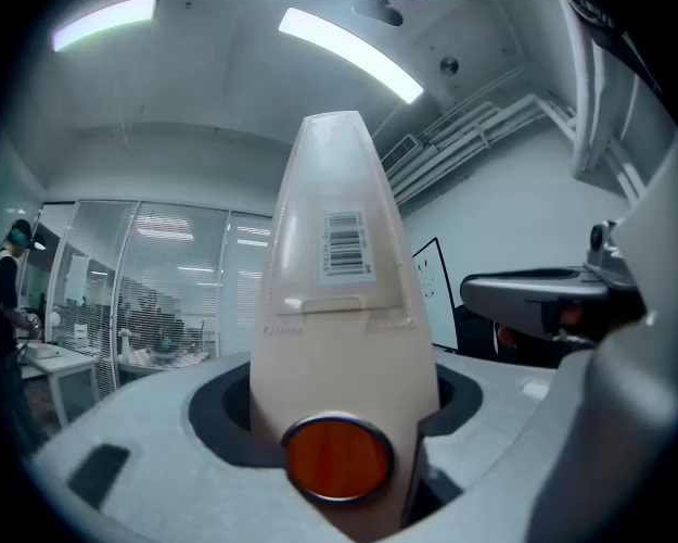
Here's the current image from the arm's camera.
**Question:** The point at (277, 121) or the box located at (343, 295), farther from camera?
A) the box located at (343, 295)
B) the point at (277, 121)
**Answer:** B) the point at (277, 121)

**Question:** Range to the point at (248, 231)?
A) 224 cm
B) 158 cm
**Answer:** B) 158 cm

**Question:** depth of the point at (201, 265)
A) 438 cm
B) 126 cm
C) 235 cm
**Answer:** B) 126 cm

